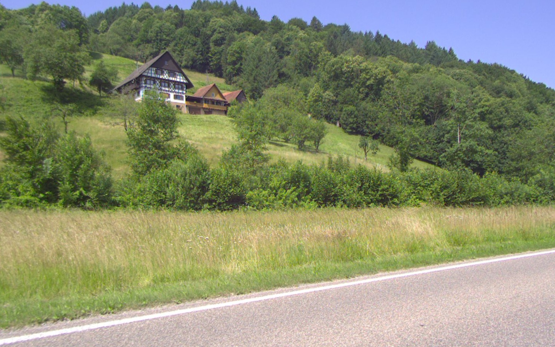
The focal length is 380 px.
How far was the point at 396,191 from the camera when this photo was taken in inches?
1241

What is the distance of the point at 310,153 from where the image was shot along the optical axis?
255 feet

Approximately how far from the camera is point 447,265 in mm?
7405

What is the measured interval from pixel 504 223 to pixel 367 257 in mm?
6347

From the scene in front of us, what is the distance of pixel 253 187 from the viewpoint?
28818 millimetres

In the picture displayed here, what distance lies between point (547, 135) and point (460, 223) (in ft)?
176

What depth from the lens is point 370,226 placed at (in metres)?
9.52

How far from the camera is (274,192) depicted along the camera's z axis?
96.2 ft

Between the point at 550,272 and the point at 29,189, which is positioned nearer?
the point at 550,272

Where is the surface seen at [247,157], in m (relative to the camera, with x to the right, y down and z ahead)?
(-3.46, -1.76, 43.04)

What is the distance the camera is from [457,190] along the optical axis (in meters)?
34.3

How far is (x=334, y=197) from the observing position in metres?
31.5

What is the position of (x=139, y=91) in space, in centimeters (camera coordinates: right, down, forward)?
(-1464, -828, 3948)

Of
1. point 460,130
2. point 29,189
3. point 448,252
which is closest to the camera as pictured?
point 448,252

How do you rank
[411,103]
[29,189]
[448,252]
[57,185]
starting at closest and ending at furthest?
[448,252] → [29,189] → [57,185] → [411,103]

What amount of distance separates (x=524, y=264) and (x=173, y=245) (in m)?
6.75

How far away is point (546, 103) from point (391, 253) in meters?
53.4

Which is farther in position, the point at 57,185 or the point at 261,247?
the point at 57,185

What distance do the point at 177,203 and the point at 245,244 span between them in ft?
69.1

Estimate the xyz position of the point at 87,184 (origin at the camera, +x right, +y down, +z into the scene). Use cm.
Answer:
(-1366, 77, 2652)

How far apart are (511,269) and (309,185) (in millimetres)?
24219

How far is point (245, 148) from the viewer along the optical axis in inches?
1715

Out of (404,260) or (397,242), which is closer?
(404,260)
